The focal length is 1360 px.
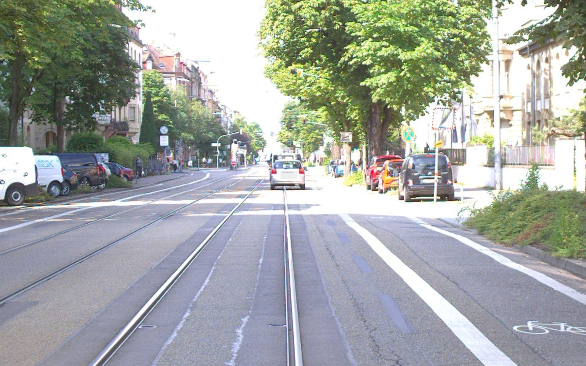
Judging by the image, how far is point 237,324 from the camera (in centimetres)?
1304

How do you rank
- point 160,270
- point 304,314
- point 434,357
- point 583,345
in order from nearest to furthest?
point 434,357, point 583,345, point 304,314, point 160,270

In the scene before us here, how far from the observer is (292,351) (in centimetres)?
1112

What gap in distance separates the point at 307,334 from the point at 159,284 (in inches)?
208

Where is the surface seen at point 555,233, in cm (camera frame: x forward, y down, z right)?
(2171, 80, 419)

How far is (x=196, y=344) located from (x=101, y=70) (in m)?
53.7

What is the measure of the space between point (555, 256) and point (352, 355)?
11.2 m

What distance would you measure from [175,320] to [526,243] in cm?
1219

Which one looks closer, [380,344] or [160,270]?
[380,344]

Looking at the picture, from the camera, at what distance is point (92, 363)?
34.5ft

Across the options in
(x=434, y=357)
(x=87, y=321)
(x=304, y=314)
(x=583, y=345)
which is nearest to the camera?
(x=434, y=357)

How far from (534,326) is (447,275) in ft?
18.5

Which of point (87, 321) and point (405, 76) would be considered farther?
point (405, 76)

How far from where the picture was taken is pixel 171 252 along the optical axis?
75.8 ft

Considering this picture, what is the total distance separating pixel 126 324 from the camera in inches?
513

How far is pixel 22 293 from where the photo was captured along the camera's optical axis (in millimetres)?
16096

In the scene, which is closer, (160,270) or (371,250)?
(160,270)

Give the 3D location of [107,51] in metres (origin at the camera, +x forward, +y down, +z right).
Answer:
(60.59, -5.82, -8.24)

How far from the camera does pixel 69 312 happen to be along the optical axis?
46.1 feet

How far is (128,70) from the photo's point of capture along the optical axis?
73.0 metres

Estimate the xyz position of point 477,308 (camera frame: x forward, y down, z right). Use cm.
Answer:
(1486, 136, 201)

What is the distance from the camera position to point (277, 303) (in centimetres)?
1495

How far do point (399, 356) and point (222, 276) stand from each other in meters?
7.93
